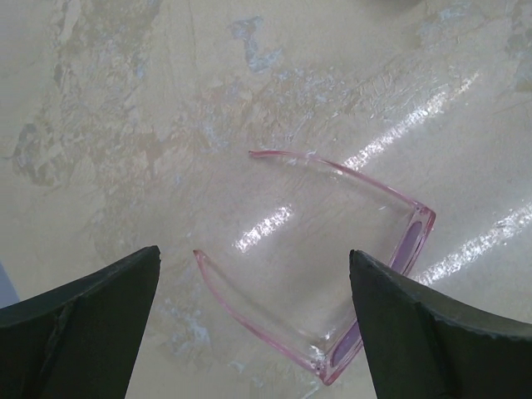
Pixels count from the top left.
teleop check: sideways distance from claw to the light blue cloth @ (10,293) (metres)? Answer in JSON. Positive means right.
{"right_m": -0.269}
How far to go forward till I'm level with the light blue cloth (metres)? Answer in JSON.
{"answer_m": 0.076}
